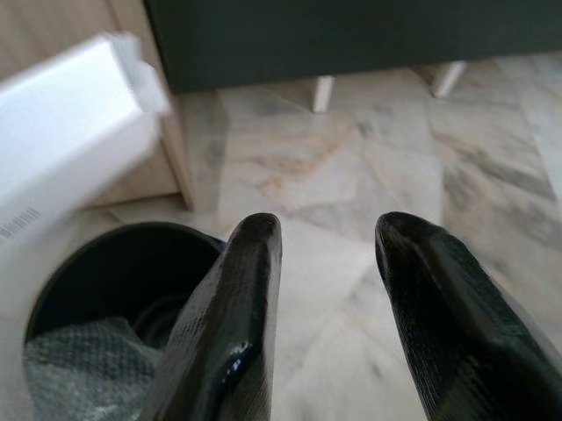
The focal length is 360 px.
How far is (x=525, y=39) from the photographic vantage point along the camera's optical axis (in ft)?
3.000

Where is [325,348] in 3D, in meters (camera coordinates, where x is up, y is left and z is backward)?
(-0.291, -0.098, -0.734)

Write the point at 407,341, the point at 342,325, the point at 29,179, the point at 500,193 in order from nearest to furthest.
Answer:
the point at 407,341
the point at 29,179
the point at 342,325
the point at 500,193

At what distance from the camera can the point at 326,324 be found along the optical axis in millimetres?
755

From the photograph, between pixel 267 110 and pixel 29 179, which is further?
pixel 267 110

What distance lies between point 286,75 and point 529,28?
0.617 metres

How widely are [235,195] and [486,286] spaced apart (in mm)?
832

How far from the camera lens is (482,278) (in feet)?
0.206

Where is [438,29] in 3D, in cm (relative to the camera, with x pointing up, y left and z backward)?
(41.0, -37.1, -81.9)

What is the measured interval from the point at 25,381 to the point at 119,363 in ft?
0.332

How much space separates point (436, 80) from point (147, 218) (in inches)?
34.79

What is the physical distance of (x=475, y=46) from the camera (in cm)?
89.4

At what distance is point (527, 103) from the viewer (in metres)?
1.012

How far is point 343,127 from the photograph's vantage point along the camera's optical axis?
95.9cm

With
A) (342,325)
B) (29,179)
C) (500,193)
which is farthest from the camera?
(500,193)

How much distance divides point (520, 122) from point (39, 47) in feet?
3.632

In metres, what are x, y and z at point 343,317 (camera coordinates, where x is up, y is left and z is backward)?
(-0.237, -0.141, -0.764)

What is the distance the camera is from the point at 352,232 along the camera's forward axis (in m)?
0.847

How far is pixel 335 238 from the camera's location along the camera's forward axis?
0.841m

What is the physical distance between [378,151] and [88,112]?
2.555 ft

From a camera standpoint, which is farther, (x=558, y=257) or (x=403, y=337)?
(x=558, y=257)

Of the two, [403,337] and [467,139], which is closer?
[403,337]

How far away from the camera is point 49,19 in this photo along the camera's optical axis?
1.359ft
